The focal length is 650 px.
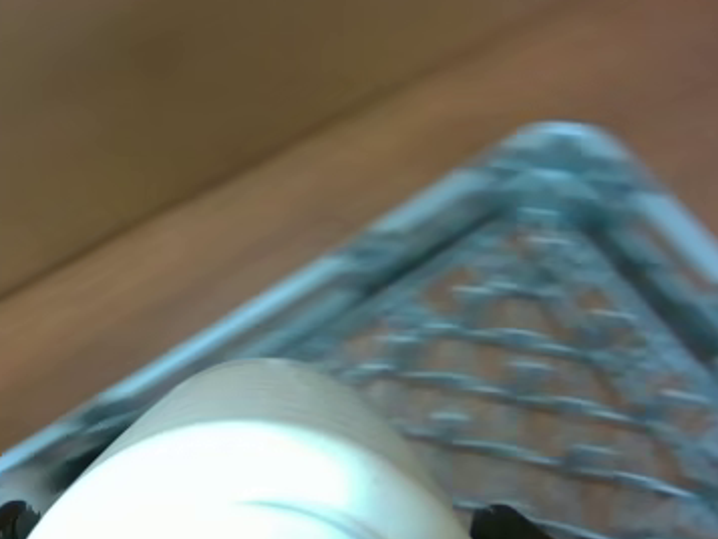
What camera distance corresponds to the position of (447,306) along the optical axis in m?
0.465

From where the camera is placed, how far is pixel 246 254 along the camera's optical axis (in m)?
0.511

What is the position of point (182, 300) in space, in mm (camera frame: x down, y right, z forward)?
(24, -139, 499)

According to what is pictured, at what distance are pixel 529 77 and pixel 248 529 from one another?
0.541m

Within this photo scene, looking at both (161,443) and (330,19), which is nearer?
(161,443)

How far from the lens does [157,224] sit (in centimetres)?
52.8

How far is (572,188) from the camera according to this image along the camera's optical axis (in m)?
0.444

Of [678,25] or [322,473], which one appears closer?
[322,473]

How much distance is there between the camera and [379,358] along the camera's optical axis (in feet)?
1.495

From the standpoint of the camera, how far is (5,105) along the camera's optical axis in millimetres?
373

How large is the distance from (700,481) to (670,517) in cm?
2.8

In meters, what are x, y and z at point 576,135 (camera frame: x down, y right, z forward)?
(-0.078, 0.125, 0.412)

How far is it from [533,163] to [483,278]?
85 mm

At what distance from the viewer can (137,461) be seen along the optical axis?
0.071 m

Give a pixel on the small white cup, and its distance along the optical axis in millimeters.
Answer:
(240, 477), 70 millimeters

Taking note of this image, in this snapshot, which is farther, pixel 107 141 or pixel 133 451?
pixel 107 141

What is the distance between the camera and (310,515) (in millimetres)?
69

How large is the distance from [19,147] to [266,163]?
201 mm
